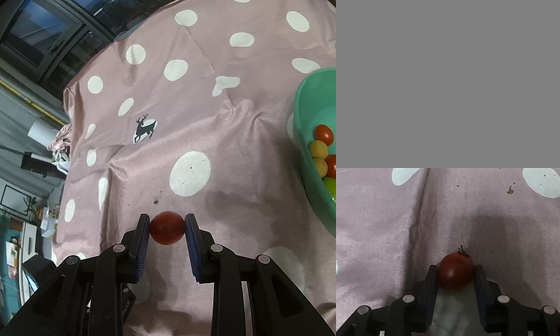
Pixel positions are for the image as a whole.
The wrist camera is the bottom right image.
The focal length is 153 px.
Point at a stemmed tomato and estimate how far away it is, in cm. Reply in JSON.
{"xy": [456, 273], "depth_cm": 10.7}
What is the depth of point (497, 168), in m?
0.19
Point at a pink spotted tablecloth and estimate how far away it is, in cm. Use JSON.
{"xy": [482, 168], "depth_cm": 18.8}
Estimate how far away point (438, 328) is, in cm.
10.2
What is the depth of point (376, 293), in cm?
9.4
